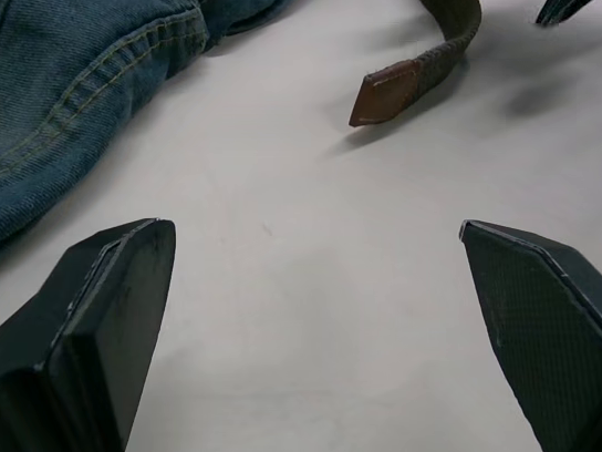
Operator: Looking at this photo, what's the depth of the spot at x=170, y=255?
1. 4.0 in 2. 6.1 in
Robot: 1.
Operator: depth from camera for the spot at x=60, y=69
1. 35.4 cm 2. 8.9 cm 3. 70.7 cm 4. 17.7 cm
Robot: 4.
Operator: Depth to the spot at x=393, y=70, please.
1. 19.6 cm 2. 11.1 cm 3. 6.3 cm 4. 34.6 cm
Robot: 1.
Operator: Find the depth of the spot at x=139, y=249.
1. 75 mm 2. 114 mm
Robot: 1.
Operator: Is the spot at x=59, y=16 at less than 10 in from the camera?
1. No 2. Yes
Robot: 2.
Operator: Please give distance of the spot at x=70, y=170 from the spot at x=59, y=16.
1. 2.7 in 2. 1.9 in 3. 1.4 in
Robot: 1.
